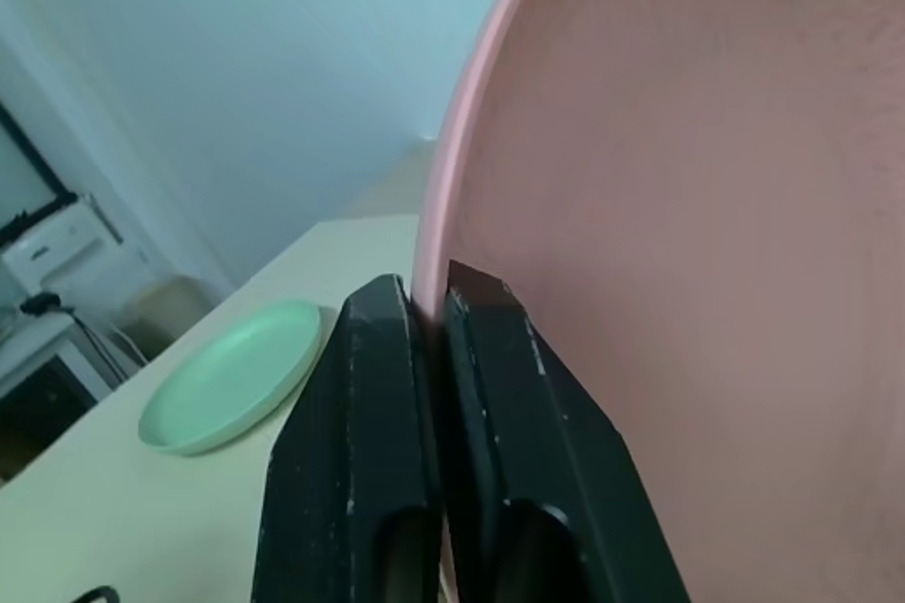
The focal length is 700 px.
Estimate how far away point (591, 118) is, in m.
0.122
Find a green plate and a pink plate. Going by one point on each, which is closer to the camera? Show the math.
Green plate: at (248, 370), depth ≈ 66.3 cm
Pink plate: at (681, 151), depth ≈ 13.3 cm
Compare the depths: 13.3 < 66.3
Answer: pink plate
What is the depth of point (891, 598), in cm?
13.8
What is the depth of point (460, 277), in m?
0.084
